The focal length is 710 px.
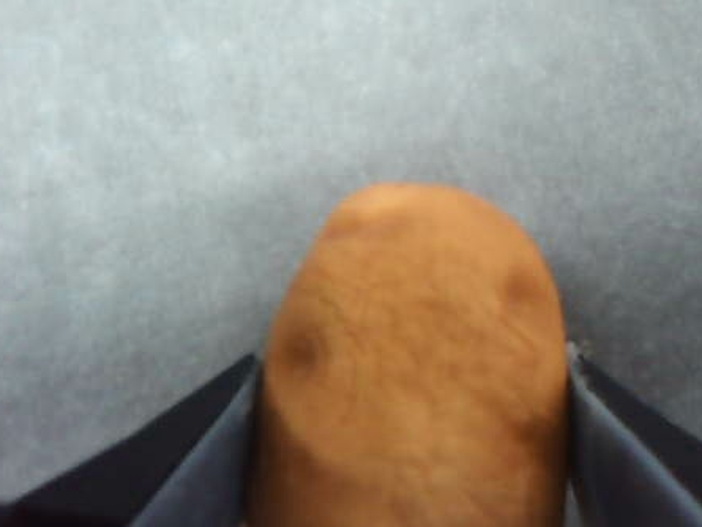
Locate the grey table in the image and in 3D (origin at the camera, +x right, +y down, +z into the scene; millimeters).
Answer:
[141,97], at (-61, -49, 216)

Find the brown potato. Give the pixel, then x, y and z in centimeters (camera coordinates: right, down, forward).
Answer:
(407, 412), at (0.8, 2.0, 9.7)

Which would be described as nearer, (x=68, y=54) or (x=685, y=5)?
(x=685, y=5)

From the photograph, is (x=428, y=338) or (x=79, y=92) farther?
(x=79, y=92)

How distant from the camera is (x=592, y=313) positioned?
16.8 centimetres

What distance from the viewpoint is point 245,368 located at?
125 mm

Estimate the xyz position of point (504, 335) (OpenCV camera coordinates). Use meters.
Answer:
(0.023, 0.011, 0.106)

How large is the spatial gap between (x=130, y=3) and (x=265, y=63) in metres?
0.052

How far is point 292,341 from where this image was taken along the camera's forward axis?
11.2cm

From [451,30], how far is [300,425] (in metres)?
0.144

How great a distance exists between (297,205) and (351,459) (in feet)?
0.352

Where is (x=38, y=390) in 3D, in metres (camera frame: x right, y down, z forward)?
(-0.076, 0.031, 0.186)

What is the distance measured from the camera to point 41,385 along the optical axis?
18.6cm

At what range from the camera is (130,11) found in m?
0.229

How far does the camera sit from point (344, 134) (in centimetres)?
20.0

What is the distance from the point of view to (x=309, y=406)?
103 mm

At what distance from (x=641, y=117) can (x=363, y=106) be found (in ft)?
0.253

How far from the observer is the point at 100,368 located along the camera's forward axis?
0.608ft

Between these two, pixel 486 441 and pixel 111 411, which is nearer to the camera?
pixel 486 441
